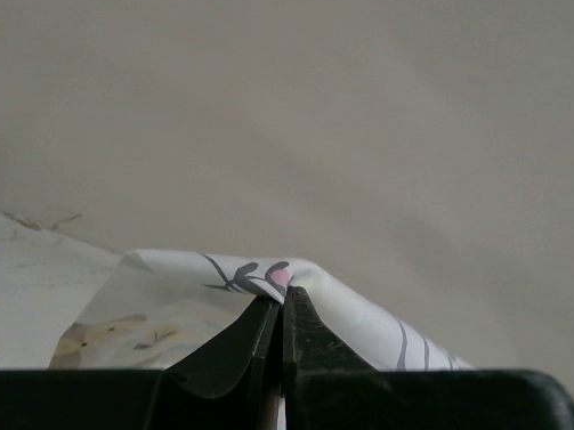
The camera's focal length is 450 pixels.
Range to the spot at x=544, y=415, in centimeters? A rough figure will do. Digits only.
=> 3
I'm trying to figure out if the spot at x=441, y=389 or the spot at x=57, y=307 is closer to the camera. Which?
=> spot at x=441, y=389
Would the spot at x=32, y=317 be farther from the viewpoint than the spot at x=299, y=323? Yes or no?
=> yes
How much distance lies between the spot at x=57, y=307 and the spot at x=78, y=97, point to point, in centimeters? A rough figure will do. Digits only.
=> 25
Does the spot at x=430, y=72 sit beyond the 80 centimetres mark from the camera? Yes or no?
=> no
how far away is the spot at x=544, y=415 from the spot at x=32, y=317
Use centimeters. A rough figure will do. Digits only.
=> 58
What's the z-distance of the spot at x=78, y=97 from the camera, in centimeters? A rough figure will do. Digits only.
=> 47
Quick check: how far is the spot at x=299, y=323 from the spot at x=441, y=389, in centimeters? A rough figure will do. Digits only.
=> 7
